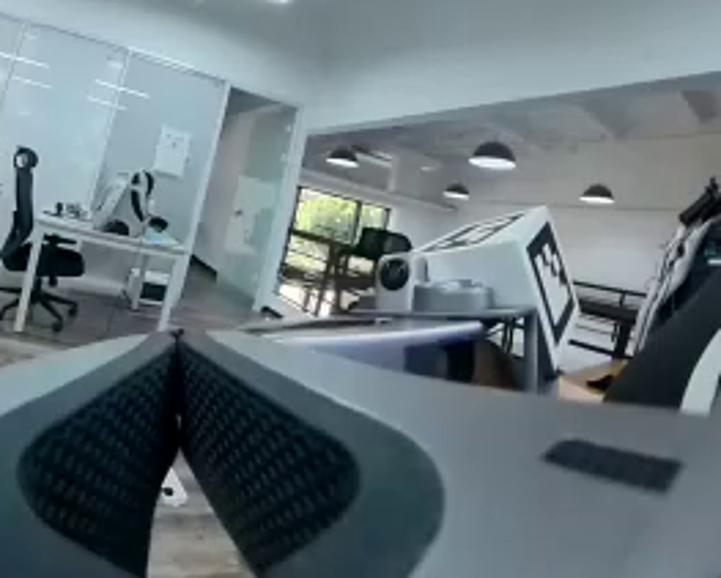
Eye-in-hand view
Tell me the distance from the viewpoint to pixel (x=154, y=236). Roughly is fine. Roughly 261 centimeters
How far is pixel (x=289, y=239) from me, looking through this camera? Roughly is fine. Roughly 500 centimeters
Pixel (x=97, y=4) is how far from the camera? Roughly is fine. Roughly 270 centimeters
Estimate how far from the lens pixel (x=231, y=171) is. Roughly is fine. Roughly 467 centimeters
